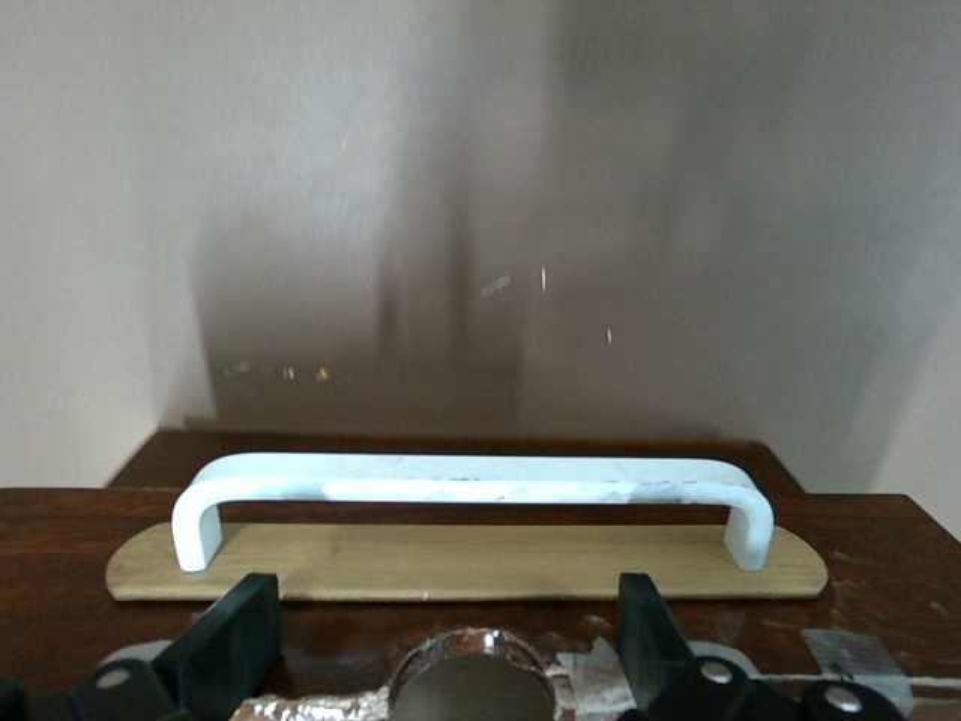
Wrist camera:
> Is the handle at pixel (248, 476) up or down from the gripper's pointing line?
up
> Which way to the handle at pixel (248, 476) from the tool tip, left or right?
left
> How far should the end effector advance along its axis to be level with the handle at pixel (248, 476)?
0.8 centimeters
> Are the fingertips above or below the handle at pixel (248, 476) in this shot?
below
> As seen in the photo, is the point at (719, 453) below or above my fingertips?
above
